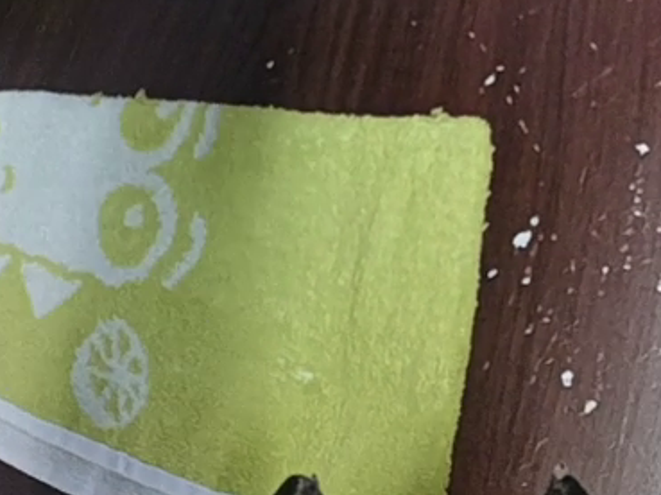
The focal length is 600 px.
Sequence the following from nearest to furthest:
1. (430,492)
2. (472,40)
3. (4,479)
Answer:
1. (430,492)
2. (472,40)
3. (4,479)

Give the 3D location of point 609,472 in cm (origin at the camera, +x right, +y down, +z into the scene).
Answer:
(7.2, 6.2, 14.1)

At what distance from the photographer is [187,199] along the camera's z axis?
0.585 feet

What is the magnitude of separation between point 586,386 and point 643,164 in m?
0.07

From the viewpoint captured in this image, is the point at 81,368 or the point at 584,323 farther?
the point at 81,368

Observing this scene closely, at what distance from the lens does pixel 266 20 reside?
0.651 ft

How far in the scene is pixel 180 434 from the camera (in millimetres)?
165

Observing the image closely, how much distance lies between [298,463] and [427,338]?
48mm

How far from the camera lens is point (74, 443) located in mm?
175

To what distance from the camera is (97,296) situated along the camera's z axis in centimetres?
18.3

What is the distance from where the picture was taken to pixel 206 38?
20.4cm

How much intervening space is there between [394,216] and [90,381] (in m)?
0.11

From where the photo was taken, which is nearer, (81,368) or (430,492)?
(430,492)

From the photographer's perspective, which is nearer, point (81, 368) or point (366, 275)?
point (366, 275)

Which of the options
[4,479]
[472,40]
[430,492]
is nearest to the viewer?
[430,492]

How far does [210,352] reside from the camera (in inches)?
6.61

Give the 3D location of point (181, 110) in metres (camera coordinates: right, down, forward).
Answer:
(-0.047, -0.042, 0.181)

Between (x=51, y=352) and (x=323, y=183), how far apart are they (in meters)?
0.11

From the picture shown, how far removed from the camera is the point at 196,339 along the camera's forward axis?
0.558ft

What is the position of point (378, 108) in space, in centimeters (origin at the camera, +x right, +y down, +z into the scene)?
(1.4, -4.2, 18.0)

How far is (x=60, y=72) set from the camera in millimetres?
224

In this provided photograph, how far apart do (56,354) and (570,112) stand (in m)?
0.18
